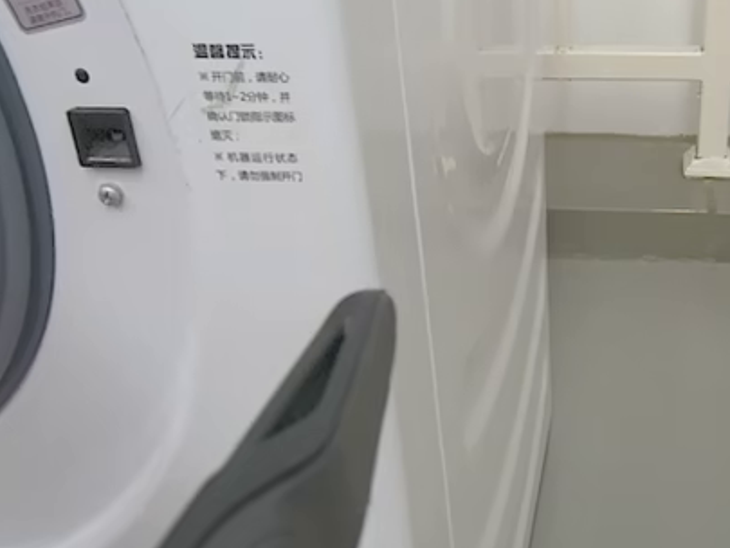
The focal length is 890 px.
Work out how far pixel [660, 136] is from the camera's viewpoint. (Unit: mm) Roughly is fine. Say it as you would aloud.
One thousand three hundred four millimetres.
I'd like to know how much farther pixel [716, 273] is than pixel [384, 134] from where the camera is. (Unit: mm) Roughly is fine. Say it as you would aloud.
Seven hundred seventy-six millimetres.
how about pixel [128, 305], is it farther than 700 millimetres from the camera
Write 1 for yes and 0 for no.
0
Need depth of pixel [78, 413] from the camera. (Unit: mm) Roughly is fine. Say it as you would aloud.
Four hundred seven millimetres.
